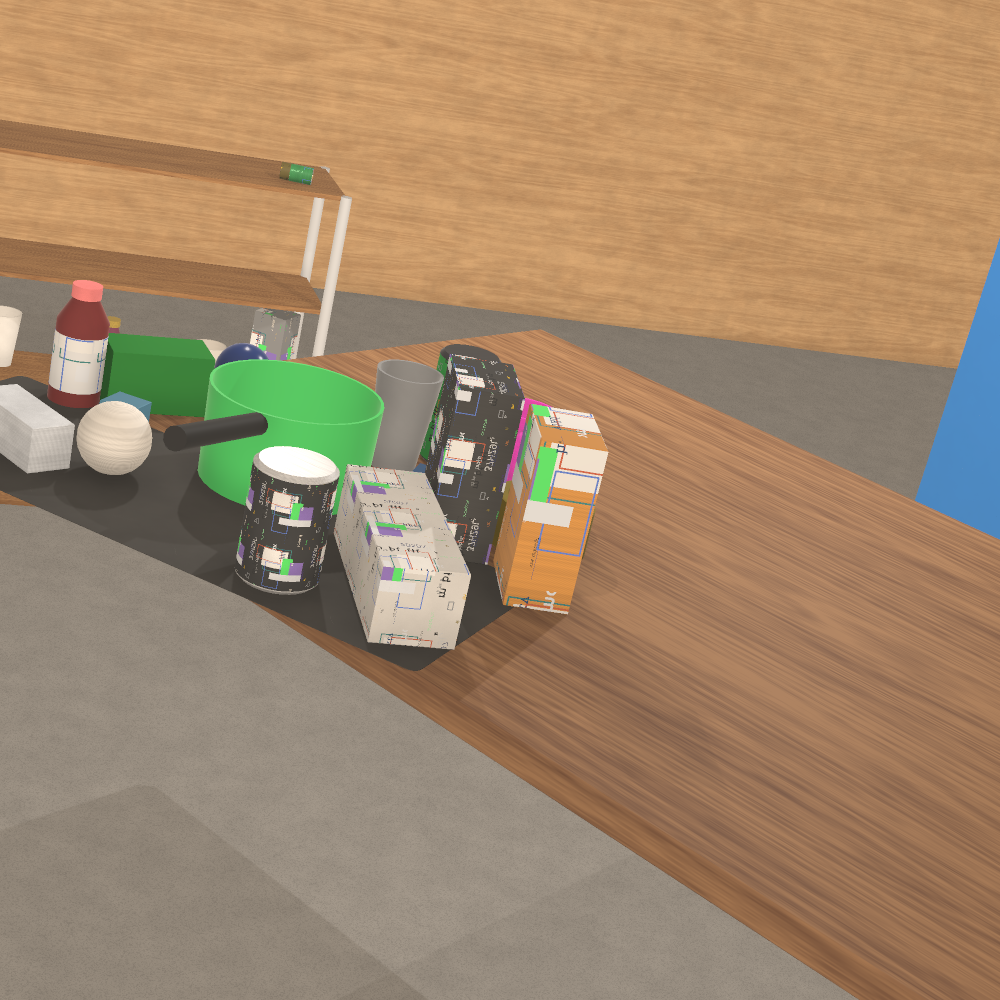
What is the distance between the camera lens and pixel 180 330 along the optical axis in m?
4.646

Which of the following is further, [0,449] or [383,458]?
[383,458]

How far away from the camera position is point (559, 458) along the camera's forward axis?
1.548 metres

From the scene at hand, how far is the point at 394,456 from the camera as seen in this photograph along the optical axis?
71.99 inches

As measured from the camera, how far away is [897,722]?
1.549m

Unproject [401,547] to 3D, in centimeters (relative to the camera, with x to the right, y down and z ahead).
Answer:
(-8.2, 4.0, 149.0)

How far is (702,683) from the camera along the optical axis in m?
1.539

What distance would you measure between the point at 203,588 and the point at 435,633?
1.881m

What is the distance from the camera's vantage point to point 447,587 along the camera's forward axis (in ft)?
4.823

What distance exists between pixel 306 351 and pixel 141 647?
1.786m

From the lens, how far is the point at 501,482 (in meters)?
1.641

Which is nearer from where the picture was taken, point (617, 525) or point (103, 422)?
point (103, 422)

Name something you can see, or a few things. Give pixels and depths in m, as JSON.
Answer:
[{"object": "box", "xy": [400, 558], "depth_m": 1.469}]

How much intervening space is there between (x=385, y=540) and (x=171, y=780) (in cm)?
131.3

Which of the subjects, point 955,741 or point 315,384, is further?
point 315,384

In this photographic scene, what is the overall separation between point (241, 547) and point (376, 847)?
1209mm

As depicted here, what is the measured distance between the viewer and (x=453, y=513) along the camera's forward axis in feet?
5.406

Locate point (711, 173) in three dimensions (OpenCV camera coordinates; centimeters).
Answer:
(64.8, -100.1, 546.7)
